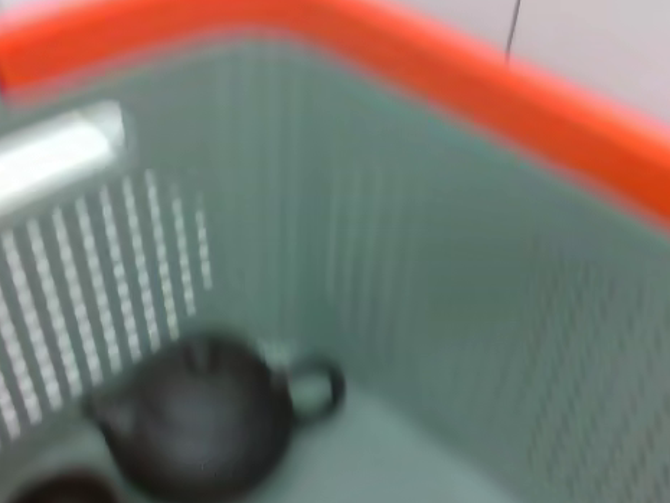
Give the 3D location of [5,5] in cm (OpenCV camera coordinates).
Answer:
(-23.3, -17.4, 62.3)

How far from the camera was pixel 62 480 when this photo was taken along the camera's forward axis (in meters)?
0.377

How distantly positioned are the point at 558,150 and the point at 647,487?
13.9cm

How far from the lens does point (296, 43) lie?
34.1 centimetres

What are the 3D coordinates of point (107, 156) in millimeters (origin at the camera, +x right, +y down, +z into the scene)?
(-88, -37, 341)

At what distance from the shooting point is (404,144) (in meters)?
0.332

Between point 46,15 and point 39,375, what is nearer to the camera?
point 46,15

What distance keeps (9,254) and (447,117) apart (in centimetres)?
17.3

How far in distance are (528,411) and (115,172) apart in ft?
0.635

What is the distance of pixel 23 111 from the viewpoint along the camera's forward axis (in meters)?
0.304

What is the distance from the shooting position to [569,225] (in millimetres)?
302

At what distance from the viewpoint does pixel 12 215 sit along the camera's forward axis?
0.329 meters

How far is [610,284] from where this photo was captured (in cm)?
30.4

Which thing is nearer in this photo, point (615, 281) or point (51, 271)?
point (615, 281)

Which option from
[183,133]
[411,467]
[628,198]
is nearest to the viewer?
[628,198]

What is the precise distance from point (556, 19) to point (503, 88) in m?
0.046

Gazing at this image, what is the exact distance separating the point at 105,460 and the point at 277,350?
96mm

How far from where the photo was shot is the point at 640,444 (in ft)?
1.088

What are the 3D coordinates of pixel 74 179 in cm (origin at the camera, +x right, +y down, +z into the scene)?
(-10.0, -2.8, 33.7)

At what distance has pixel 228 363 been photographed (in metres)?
0.386

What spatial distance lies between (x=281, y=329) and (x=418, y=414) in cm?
8.0

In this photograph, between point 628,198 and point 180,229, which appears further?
point 180,229

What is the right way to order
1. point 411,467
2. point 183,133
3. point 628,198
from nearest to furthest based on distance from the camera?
point 628,198
point 183,133
point 411,467
